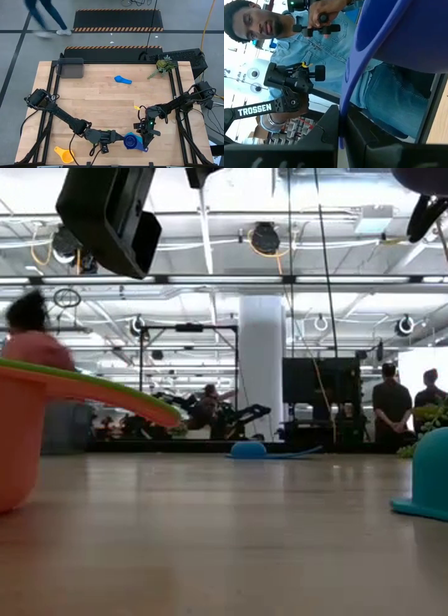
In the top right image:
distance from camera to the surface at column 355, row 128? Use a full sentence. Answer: Looking through the camera, the surface at column 355, row 128 is about 7.2 cm away.
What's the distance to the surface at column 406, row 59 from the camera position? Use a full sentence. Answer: The distance between the lens and the surface at column 406, row 59 is 8.8 cm.
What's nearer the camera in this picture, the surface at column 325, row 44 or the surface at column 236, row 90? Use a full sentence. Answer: When the surface at column 325, row 44 and the surface at column 236, row 90 are compared by distance to the camera, the closer is the surface at column 325, row 44.
